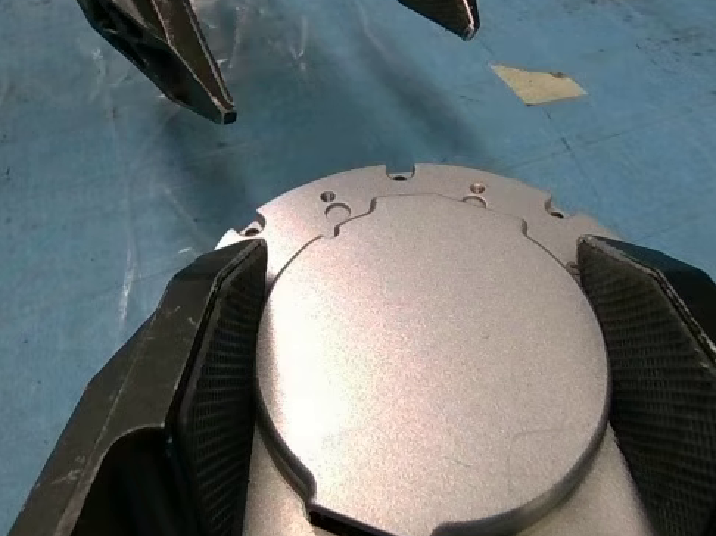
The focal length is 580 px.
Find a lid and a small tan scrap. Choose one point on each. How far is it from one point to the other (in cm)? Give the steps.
Lid: pixel (435, 364), depth ≈ 8.4 cm
Small tan scrap: pixel (539, 84), depth ≈ 21.7 cm
Offset in the image plane ≈ 9.0 cm
Depth offset = 21.7 − 8.4 = 13.3 cm
Distance = √(offset in the image plane² + depth offset²) = √(9.0² + 13.3²) = 16.1 cm
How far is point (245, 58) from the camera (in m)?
0.228
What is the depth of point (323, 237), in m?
0.102
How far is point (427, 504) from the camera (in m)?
0.070
